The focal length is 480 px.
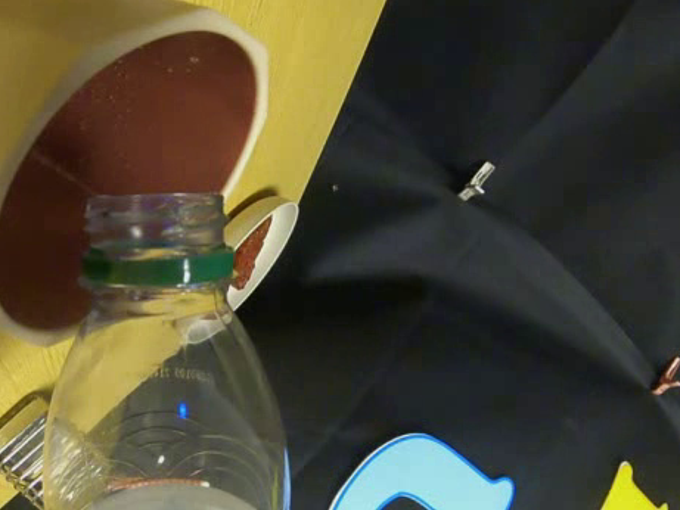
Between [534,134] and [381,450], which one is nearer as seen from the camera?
[381,450]

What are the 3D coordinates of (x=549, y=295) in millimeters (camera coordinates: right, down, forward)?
(490, 81, 1039)

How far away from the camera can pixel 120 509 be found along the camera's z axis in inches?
2.93

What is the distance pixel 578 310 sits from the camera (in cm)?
104.3

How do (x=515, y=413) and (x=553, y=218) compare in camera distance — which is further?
(x=553, y=218)

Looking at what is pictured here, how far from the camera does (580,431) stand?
2.875 ft

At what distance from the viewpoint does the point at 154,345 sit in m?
0.085

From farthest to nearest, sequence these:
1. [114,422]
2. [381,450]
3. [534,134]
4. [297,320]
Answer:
[534,134] → [297,320] → [381,450] → [114,422]

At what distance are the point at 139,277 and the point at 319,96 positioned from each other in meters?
0.501

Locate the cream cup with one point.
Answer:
[44,128]

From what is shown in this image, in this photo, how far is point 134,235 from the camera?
0.083m

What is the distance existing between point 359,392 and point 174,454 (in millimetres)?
696

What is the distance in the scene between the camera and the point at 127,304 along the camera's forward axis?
8.5cm

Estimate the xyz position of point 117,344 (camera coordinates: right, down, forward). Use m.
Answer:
(-0.042, 0.019, 0.083)

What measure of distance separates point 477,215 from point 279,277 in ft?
1.585

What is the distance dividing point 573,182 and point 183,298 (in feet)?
3.384

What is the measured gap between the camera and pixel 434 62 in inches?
36.51

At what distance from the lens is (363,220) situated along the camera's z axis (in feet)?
3.231
